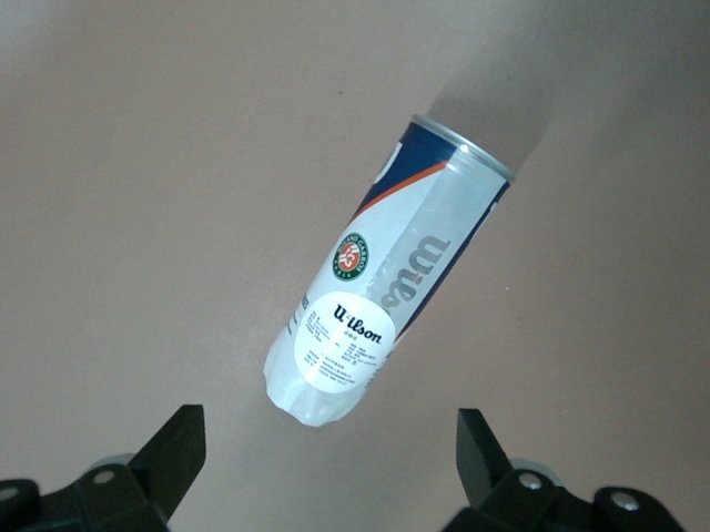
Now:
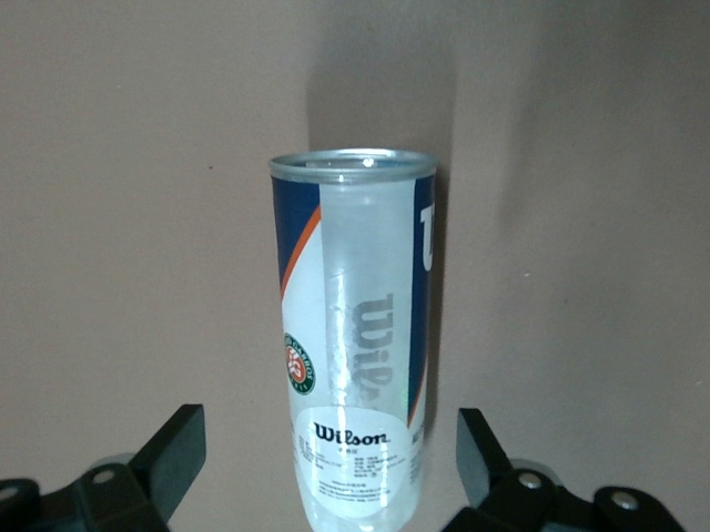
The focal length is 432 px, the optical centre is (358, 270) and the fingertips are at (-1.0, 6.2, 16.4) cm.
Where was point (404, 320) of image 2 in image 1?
[443, 264]
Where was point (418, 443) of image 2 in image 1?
[386, 361]
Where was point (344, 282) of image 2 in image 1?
[429, 215]
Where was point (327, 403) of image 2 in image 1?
[359, 294]
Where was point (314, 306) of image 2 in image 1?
[398, 222]
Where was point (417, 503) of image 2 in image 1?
[356, 404]
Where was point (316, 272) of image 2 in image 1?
[416, 200]
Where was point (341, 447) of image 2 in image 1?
[347, 330]
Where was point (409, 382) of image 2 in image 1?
[416, 309]
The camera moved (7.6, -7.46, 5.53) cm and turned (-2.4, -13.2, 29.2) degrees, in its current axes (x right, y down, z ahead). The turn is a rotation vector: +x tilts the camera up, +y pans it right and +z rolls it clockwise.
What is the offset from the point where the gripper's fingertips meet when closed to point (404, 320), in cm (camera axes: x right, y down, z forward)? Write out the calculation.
Same point in image 1: (443, 264)
Lens distortion: small
Without the rotation = (443, 264) rotated by (2.4, 13.2, -29.2) degrees = (529, 175)
Disparity in y = 175 - 320 = -145 px
Pixels from centre = 175 - 270 = -95 px
Depth = (focal length × move down - pixels from centre × move ahead) / disparity = (432 × (-7.46) - (-95) × 5.53) / (-145) = (-3222.72 - (-525.35)) / (-145) = -2697.37 / (-145) = 18.6 cm
Right of the camera = (x - centre x) × depth / focal length = (404 - 358) × 18.6 / 432 = 2.0 cm
Down from the camera = (y - centre y) × depth / focal length = (320 - 270) × 18.6 / 432 = 2.2 cm
From the fingertips = (right, down, depth) - fingertips = (2.0, 2.2, 18.6) - (-1.0, 6.2, 16.4) = (3.0, -4.0, 2.2) cm
Between the fingers? no
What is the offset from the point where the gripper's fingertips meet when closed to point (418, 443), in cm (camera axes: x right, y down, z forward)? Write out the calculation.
Same point in image 1: (386, 361)
Lens distortion: small
Without the rotation = (386, 361) rotated by (2.4, 13.2, -29.2) degrees = (524, 295)
Disparity in y = 295 - 443 = -148 px
Pixels from centre = 295 - 270 = 25 px
Depth = (focal length × move down - pixels from centre × move ahead) / disparity = (432 × (-7.46) - 25 × 5.53) / (-148) = (-3222.72 - 138.25) / (-148) = -3360.97 / (-148) = 22.7 cm
Right of the camera = (x - centre x) × depth / focal length = (418 - 358) × 22.7 / 432 = 3.2 cm
Down from the camera = (y - centre y) × depth / focal length = (443 - 270) × 22.7 / 432 = 9.1 cm
From the fingertips = (right, down, depth) - fingertips = (3.2, 9.1, 22.7) - (-1.0, 6.2, 16.4) = (4.2, 2.9, 6.3) cm
Between the fingers? no
